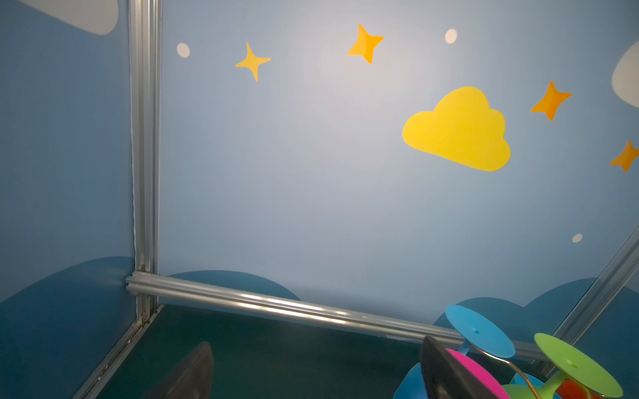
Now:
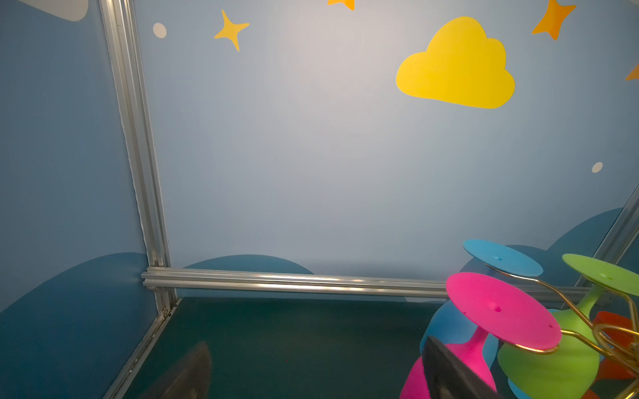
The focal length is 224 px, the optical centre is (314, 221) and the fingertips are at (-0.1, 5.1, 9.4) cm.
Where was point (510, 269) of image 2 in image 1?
[484, 347]
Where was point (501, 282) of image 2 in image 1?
[473, 365]
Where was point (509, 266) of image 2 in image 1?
[484, 343]
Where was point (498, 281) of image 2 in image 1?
[471, 363]
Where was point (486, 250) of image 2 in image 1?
[466, 320]
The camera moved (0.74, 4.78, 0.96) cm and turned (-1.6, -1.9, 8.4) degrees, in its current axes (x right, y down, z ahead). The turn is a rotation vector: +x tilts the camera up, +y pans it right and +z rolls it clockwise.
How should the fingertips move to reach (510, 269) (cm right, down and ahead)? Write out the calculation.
Same point in image 1: (484, 347)
Lens distortion: small, but non-square pixels can throw off triangulation
Depth ≈ 22.9 cm
Right of the camera ≈ 20.0 cm
Down from the camera ≈ 4.5 cm
Offset = (right, down, depth) − fingertips = (20.0, 4.5, 22.9) − (-0.1, 5.1, 9.4) = (20.1, -0.6, 13.5) cm
Is that point where the fingertips would close? no
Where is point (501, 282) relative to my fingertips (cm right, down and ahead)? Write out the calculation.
Same point in image 1: (473, 365)
Lens distortion: small, but non-square pixels can throw off triangulation
Depth ≈ 18.5 cm
Right of the camera ≈ 15.4 cm
Down from the camera ≈ 4.6 cm
Offset = (right, down, depth) − fingertips = (15.4, 4.6, 18.5) − (-0.1, 5.1, 9.4) = (15.5, -0.5, 9.1) cm
Is that point where the fingertips would close? no
